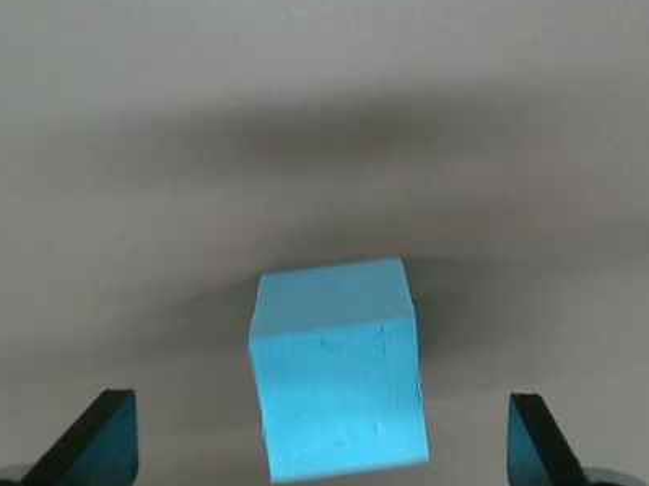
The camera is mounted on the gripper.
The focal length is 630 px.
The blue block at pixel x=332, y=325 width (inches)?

Approx. 2.2 inches.

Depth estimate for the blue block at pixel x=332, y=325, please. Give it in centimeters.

Approx. 22.3 centimeters.

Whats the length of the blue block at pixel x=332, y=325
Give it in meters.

Approx. 0.081 meters.

